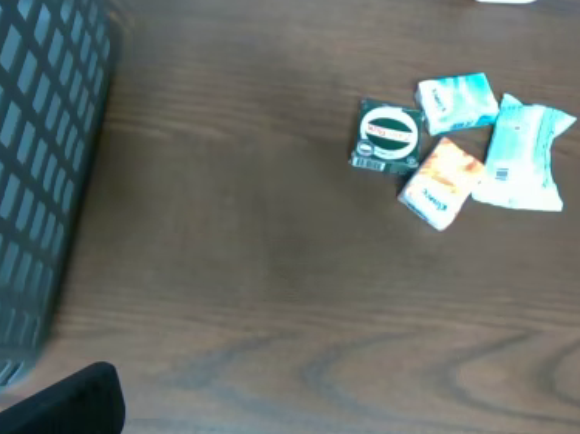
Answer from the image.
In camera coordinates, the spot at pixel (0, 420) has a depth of 3 inches.
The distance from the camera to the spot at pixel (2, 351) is 13 inches.
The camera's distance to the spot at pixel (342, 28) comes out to 21 inches.
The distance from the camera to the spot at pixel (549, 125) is 18 inches.
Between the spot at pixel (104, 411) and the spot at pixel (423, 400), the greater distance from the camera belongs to the spot at pixel (423, 400).
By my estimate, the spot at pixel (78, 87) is 16 inches from the camera.
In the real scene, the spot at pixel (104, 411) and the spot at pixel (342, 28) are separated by 20 inches, point to point.
